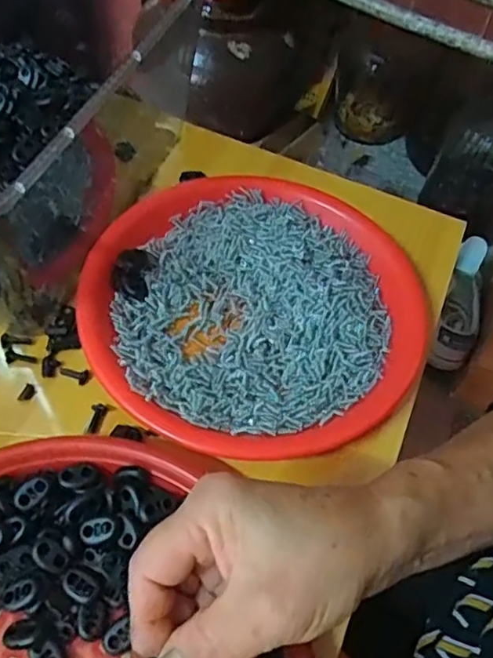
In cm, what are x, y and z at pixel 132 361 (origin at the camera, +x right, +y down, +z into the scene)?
(-7.2, 2.0, 38.3)

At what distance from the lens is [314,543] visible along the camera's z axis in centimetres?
22.7

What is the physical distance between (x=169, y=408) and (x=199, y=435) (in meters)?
0.026

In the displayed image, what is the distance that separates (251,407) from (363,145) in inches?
40.52

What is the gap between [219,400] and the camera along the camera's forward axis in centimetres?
37.5

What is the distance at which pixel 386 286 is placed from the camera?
440 millimetres

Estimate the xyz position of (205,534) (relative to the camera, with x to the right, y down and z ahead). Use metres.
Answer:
(-0.016, 0.080, 0.237)

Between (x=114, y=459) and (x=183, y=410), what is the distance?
5.0 centimetres

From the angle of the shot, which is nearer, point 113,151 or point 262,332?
point 262,332

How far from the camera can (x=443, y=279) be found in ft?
1.749

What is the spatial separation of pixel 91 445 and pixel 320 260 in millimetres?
198

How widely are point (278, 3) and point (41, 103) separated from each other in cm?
64.5

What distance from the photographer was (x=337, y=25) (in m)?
1.039

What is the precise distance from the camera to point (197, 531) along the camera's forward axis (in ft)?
0.779

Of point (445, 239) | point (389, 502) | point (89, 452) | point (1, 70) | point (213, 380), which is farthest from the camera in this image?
point (445, 239)

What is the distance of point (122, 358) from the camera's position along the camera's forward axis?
1.253 feet

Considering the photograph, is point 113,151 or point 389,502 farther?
point 113,151

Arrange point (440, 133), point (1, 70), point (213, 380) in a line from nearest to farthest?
point (213, 380) → point (1, 70) → point (440, 133)

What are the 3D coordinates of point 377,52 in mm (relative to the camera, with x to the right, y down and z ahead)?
(242, -511, 1109)

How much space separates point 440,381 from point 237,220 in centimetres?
65.7

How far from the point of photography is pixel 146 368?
38.1 cm

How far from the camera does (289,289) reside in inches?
16.18

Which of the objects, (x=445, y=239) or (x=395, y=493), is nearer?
(x=395, y=493)
